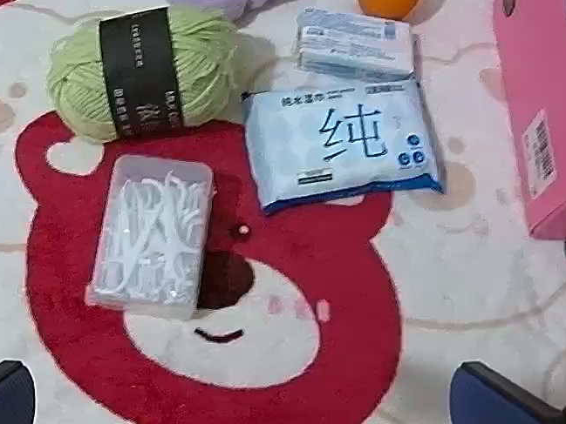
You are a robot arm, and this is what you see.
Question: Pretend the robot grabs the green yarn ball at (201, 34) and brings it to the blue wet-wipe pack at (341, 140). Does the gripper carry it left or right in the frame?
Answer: right

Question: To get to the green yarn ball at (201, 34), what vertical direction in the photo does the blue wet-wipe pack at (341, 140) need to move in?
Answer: up

